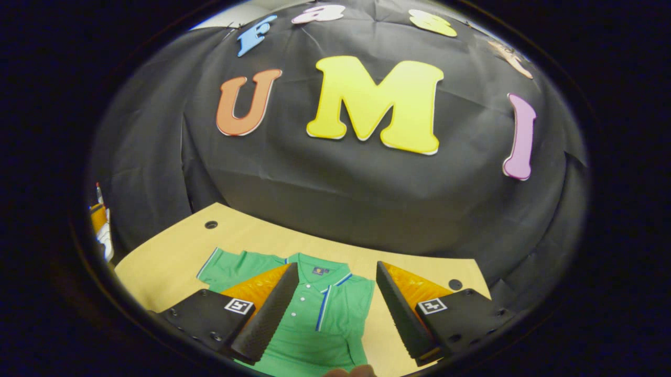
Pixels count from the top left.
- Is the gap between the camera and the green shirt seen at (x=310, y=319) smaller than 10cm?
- No.
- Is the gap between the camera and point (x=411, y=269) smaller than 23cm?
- No.
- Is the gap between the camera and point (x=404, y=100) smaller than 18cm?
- No.
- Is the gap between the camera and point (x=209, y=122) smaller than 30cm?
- No.
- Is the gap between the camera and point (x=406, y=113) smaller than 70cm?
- Yes.
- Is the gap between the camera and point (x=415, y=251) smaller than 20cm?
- No.
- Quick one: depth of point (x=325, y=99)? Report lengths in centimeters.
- The depth is 39.8cm.
